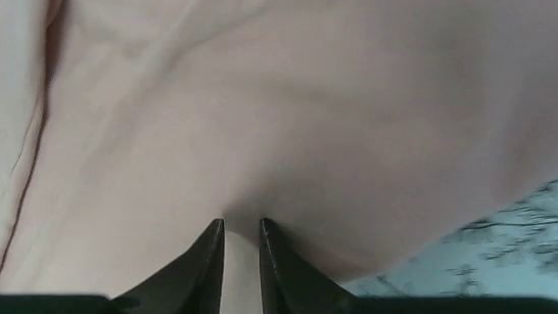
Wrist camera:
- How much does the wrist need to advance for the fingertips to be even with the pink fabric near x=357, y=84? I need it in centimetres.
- 1.8 centimetres
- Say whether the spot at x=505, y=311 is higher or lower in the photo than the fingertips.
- lower
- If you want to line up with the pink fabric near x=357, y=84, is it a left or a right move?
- right
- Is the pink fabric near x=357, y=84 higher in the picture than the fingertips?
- yes
